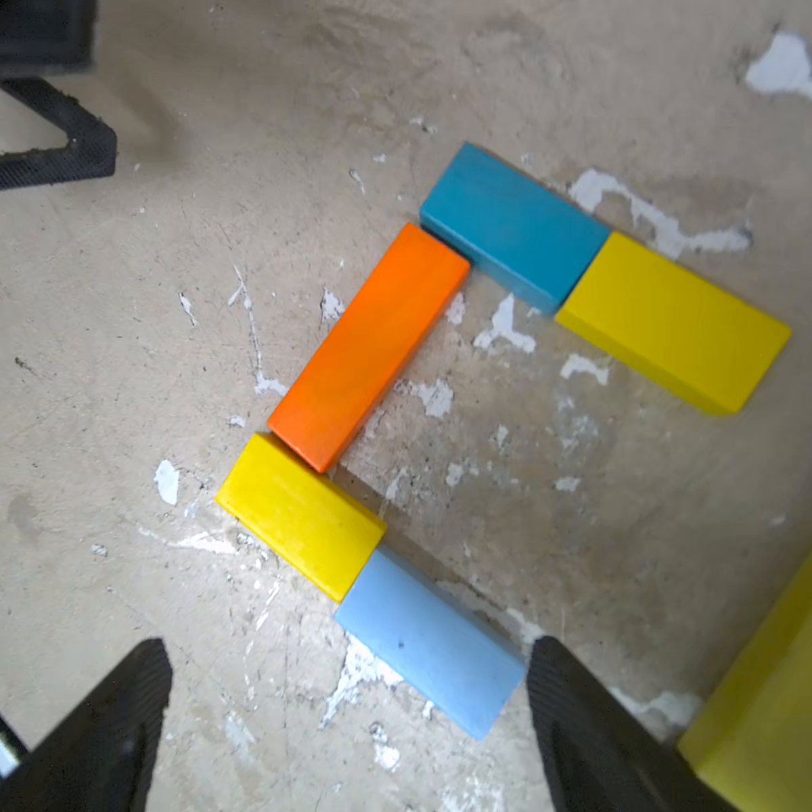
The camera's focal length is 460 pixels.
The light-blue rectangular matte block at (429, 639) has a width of 3.1 centimetres.
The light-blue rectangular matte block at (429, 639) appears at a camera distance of 15.6 centimetres.
